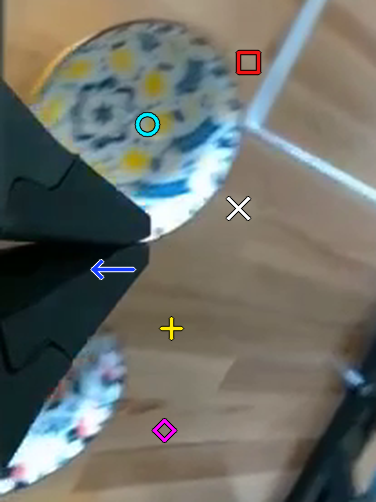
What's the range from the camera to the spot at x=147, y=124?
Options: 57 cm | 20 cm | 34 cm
34 cm

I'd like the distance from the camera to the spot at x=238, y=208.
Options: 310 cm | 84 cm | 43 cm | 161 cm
43 cm

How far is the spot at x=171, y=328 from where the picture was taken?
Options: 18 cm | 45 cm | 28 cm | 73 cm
45 cm

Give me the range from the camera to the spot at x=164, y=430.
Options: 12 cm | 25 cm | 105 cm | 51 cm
51 cm

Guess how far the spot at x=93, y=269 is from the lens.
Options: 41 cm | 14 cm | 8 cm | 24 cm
8 cm

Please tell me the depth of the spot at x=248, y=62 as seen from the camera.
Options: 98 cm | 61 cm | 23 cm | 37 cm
37 cm

